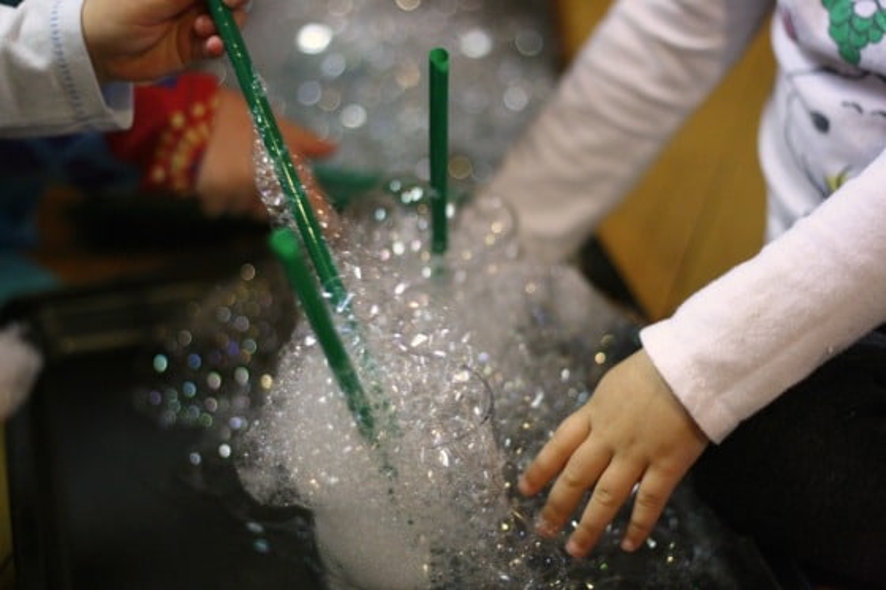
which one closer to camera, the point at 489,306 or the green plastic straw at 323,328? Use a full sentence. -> From the camera's viewpoint, the closer of the point at 489,306 and the green plastic straw at 323,328 is the green plastic straw at 323,328.
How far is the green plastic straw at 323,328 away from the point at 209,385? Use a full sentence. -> As the crow flies, the green plastic straw at 323,328 to the point at 209,385 is 0.238 m.
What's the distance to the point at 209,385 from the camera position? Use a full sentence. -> The depth of the point at 209,385 is 0.931 m.
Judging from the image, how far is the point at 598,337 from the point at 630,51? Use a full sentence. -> Between the point at 598,337 and the point at 630,51, the distance is 0.182 m.
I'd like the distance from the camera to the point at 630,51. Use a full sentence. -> Looking through the camera, the point at 630,51 is about 0.963 m away.
